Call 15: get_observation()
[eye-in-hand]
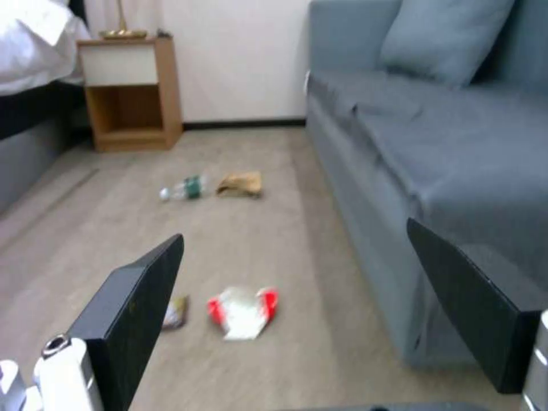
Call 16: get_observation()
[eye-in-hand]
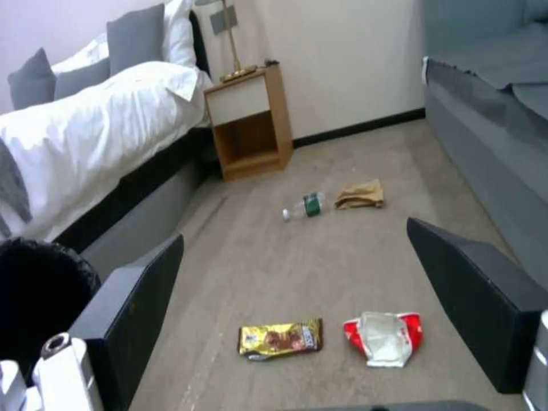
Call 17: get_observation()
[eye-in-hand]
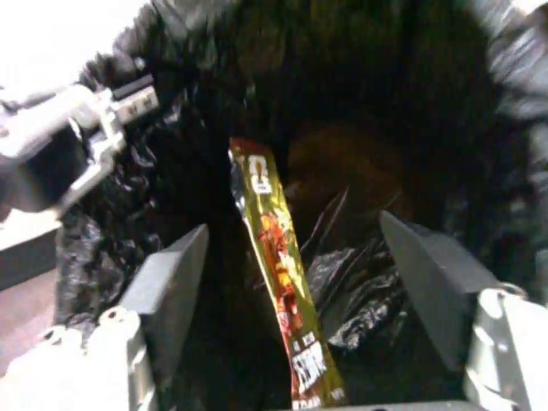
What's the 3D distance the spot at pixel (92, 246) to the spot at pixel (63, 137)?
0.074 m
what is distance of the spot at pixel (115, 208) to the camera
0.232 m
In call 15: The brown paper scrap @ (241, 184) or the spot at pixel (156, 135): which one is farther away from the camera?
the spot at pixel (156, 135)
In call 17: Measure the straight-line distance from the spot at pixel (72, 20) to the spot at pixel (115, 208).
0.318 m
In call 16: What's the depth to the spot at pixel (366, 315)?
0.579 m
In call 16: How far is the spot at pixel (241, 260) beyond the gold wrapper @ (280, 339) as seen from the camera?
0.350 m
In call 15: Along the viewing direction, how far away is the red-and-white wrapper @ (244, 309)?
0.622 m
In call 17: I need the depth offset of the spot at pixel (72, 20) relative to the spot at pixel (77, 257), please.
0.197 m
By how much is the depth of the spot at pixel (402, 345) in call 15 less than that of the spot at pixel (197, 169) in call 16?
1.295 m
